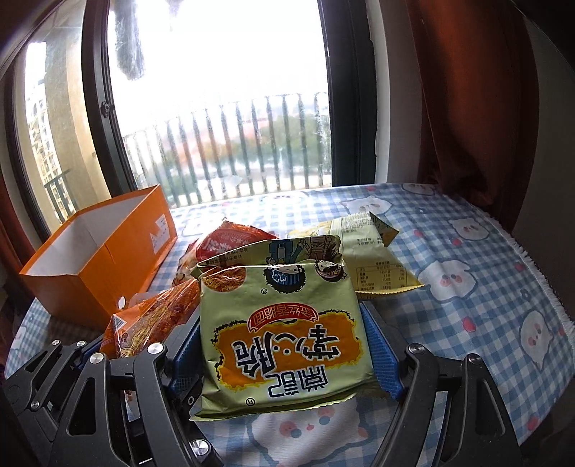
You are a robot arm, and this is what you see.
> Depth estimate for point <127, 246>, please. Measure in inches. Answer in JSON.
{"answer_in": 9.3}
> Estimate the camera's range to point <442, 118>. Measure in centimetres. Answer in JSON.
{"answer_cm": 31.5}
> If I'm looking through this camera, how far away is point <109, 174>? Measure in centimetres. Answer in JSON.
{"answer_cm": 52.2}
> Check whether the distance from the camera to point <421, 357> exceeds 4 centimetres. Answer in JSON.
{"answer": true}
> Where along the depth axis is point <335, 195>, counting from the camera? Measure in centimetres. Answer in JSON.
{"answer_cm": 45.0}
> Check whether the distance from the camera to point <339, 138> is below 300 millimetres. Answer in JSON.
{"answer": false}
